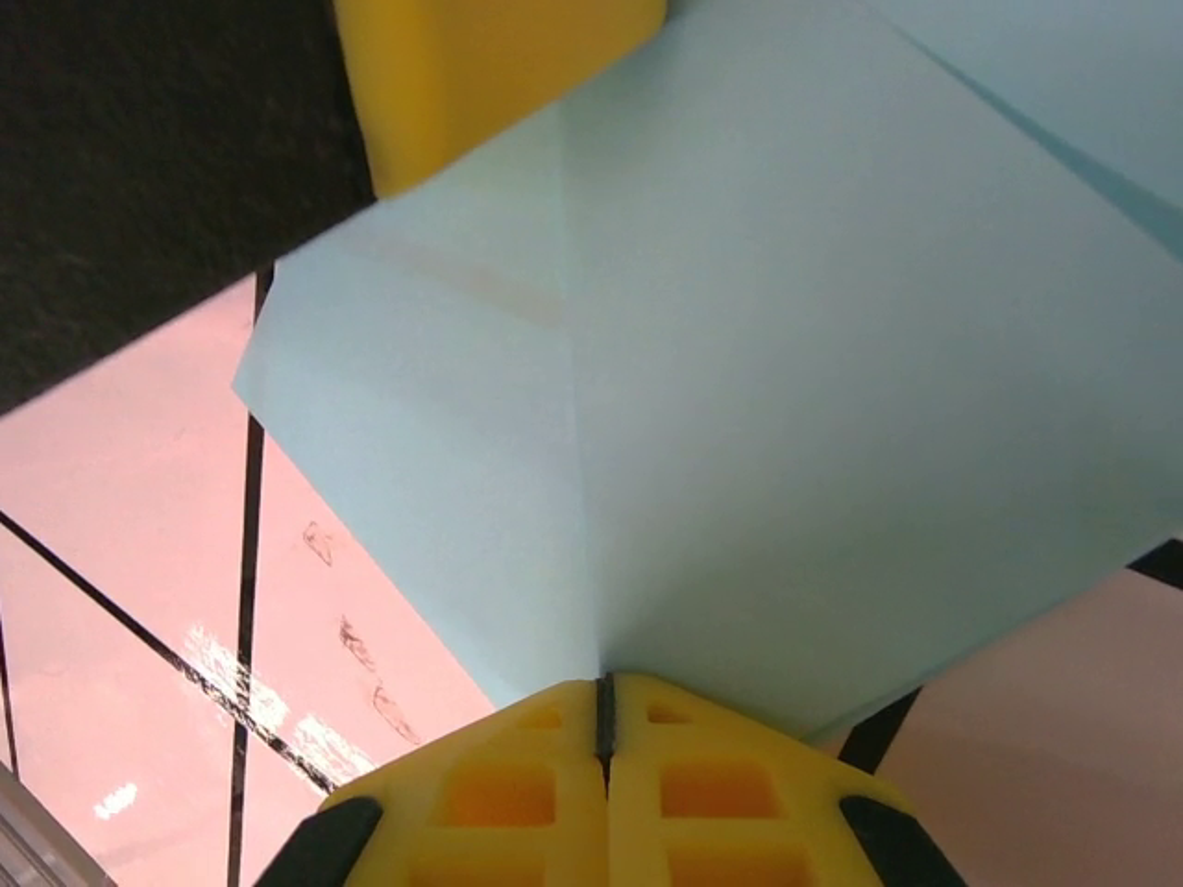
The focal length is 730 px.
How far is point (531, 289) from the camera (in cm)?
8.6
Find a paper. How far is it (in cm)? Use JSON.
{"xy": [753, 387], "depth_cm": 7.5}
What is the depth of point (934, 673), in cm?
7.4
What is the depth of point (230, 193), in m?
0.042
